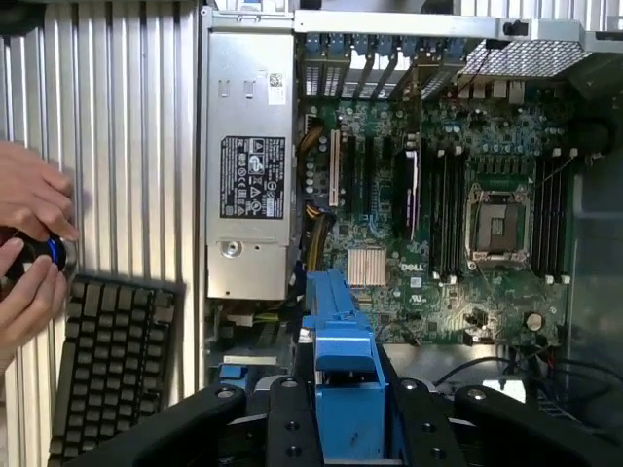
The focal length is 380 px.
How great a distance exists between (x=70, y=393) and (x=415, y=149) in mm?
482

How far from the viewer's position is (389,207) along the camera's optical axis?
45.3 cm

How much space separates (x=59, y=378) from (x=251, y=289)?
0.311m

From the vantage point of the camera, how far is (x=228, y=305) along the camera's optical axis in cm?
34.8

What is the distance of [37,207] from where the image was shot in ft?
1.370

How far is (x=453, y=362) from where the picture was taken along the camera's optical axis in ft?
1.561

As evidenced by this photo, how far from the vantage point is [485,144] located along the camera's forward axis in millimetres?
442

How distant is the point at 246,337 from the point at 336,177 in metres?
0.199

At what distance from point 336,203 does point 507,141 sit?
0.218m

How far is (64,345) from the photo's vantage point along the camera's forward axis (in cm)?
44.4

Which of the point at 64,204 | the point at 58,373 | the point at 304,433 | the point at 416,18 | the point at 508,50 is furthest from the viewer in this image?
the point at 58,373

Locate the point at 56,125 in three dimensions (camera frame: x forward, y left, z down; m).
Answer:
(0.465, 0.311, -0.139)

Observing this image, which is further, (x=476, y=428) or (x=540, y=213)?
(x=540, y=213)

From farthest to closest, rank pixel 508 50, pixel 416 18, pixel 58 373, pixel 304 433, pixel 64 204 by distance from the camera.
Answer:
pixel 58 373 > pixel 64 204 > pixel 508 50 > pixel 416 18 > pixel 304 433

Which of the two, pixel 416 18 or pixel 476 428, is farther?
pixel 416 18

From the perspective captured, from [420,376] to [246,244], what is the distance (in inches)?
11.89

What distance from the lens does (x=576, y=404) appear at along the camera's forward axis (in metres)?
0.440

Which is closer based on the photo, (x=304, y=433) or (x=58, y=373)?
(x=304, y=433)

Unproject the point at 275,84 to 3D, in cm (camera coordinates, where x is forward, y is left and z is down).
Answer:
(29.7, 2.7, -12.0)

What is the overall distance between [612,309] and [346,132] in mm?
340

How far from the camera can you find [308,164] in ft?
1.448

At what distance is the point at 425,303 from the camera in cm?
46.0

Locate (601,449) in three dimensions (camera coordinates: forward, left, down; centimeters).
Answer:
(8.0, -6.1, 4.5)
